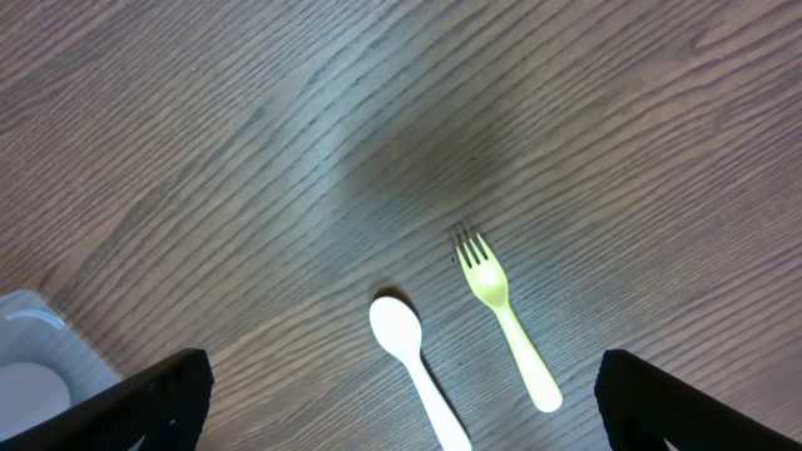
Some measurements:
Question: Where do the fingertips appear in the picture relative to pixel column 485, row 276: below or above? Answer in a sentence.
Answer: The fingertips appear below pixel column 485, row 276 in the picture.

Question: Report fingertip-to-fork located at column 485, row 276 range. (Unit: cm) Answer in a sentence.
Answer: I estimate 19.5 cm.

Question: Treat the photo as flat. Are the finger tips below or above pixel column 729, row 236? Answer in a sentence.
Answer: The finger tips appear below pixel column 729, row 236 in the photo.

